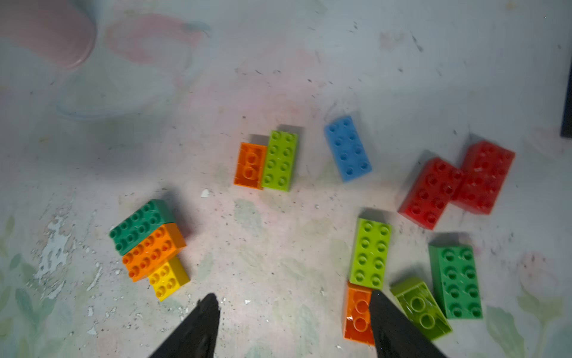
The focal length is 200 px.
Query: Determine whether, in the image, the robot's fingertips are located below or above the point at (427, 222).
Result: below
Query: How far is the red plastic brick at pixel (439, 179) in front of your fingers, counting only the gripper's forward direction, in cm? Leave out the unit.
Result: 12.7
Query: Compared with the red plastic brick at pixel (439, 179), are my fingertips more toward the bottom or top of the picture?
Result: bottom
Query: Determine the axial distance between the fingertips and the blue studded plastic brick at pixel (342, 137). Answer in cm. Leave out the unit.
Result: 16.4
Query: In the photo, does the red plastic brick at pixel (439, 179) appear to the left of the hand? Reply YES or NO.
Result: NO
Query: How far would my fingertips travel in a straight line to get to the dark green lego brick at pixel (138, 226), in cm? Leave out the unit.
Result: 24.0
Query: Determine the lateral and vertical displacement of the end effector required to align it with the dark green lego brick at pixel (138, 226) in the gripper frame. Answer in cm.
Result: left: 18.7 / down: 6.6
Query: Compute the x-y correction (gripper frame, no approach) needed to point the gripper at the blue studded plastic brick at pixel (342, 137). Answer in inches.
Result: right: 2.4 / up: 1.2
